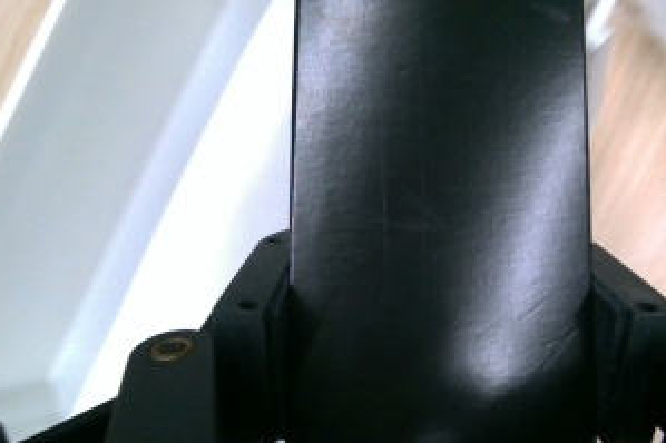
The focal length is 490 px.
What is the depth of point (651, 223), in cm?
22.8
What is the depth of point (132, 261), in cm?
26.2
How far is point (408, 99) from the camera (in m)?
0.089
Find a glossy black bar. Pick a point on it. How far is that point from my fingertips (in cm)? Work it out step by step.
Where the fingertips would meet: at (435, 276), depth ≈ 11.2 cm
Glossy black bar: at (442, 395), depth ≈ 8.5 cm
Ahead = object depth - fingertip depth = 8.5 - 11.2 = -2.7 cm
Right of the fingertips ≈ -0.1 cm
Down from the fingertips ≈ 2.0 cm
Straight-line distance = sqrt(ahead^2 + right^2 + down^2) = sqrt((-2.7)^2 + (-0.1)^2 + 2.0^2) = 3.4 cm
